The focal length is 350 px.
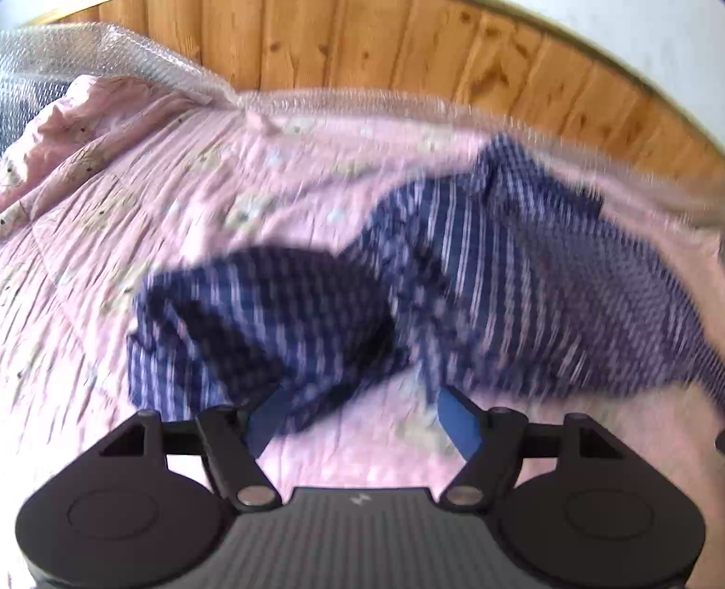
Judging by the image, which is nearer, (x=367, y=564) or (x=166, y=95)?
(x=367, y=564)

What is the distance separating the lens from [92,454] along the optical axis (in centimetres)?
5.7

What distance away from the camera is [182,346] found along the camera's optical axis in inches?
6.75

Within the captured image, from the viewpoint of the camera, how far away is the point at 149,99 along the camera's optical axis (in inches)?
12.71

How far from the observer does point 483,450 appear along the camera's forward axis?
73mm

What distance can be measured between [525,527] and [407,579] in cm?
2.3

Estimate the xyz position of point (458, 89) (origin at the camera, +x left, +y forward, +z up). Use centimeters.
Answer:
(-12.4, 38.8, 26.9)

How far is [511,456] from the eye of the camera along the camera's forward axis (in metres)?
0.070

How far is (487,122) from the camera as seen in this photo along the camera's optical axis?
0.420 meters

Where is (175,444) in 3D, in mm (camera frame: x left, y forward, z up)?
(52, 81, -41)

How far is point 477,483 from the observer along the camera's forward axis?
0.199ft

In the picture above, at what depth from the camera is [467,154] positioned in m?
0.413

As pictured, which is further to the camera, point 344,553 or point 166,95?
point 166,95

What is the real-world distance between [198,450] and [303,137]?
401mm

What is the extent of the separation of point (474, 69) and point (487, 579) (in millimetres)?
479

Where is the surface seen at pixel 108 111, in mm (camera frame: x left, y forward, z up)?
(297, 288, 221)

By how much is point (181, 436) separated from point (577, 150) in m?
0.563

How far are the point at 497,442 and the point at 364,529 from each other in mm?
43

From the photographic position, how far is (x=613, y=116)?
0.364 metres

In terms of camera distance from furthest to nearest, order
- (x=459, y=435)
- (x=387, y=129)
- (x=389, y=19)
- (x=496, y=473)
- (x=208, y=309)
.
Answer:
1. (x=387, y=129)
2. (x=389, y=19)
3. (x=208, y=309)
4. (x=459, y=435)
5. (x=496, y=473)

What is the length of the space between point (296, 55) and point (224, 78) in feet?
0.333

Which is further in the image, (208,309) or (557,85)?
(557,85)

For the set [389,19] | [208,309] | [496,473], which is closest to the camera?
[496,473]
